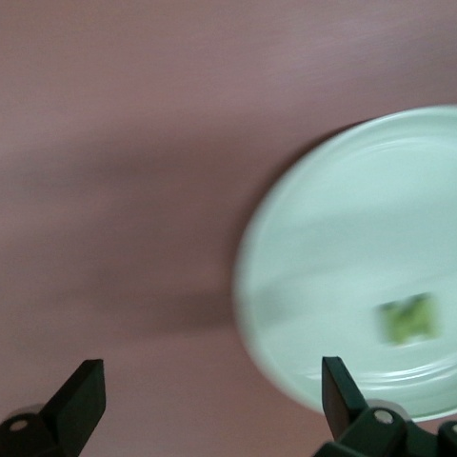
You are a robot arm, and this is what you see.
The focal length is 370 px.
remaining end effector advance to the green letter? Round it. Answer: Around 7 centimeters.
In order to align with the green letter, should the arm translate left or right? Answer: Right.
